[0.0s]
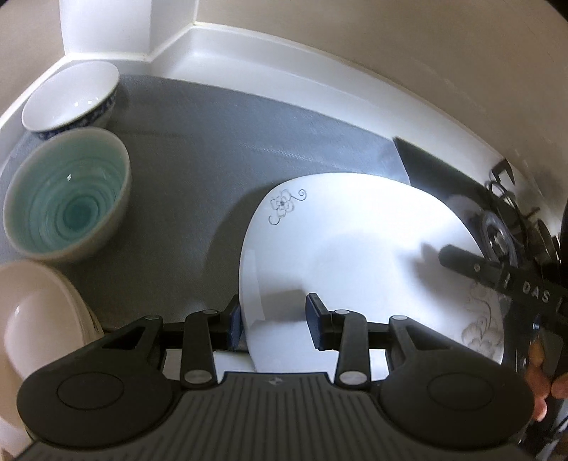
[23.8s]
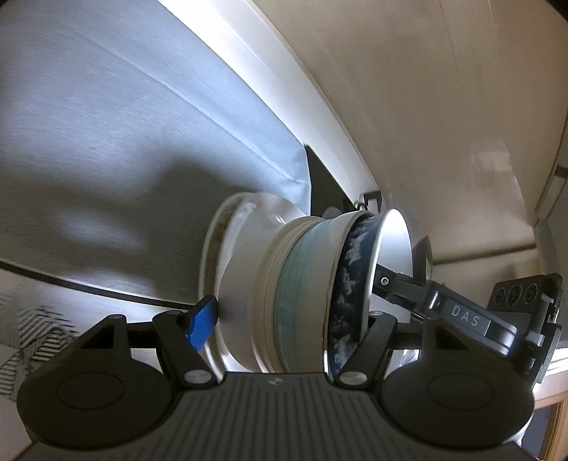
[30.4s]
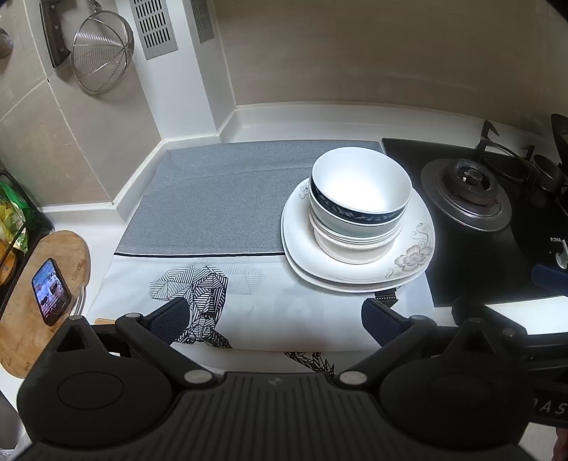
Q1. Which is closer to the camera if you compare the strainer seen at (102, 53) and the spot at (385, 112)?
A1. the strainer seen at (102, 53)

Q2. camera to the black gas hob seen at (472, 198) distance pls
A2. 296mm

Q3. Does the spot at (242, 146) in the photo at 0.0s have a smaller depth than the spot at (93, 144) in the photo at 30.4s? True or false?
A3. true

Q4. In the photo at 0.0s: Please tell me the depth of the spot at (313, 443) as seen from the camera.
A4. 38mm

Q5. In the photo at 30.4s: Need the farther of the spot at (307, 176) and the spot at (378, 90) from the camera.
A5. the spot at (378, 90)

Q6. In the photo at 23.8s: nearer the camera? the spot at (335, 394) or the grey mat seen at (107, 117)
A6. the spot at (335, 394)

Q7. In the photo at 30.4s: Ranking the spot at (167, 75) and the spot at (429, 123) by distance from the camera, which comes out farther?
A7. the spot at (429, 123)

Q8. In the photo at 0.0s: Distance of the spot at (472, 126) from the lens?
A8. 425mm

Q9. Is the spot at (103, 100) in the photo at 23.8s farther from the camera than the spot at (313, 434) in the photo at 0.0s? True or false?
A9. true

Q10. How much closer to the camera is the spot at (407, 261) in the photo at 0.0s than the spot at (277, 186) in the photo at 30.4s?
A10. 167mm

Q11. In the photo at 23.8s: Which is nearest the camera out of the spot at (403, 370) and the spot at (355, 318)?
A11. the spot at (403, 370)

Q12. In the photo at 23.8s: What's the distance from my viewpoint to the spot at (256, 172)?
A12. 306mm

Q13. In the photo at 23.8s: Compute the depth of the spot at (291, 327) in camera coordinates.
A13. 113mm

